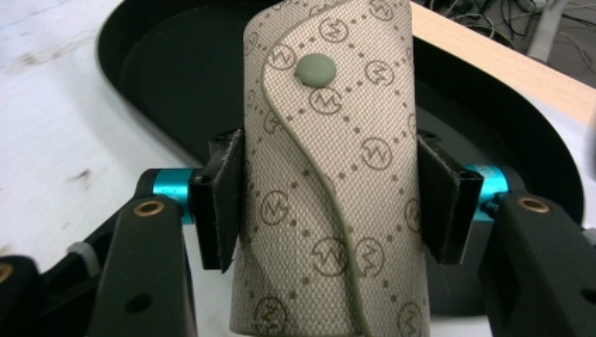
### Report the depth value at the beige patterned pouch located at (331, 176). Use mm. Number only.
82

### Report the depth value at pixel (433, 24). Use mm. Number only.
258

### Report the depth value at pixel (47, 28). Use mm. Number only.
240

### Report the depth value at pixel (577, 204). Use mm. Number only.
141

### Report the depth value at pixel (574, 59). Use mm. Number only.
1241

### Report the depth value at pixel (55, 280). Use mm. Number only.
60

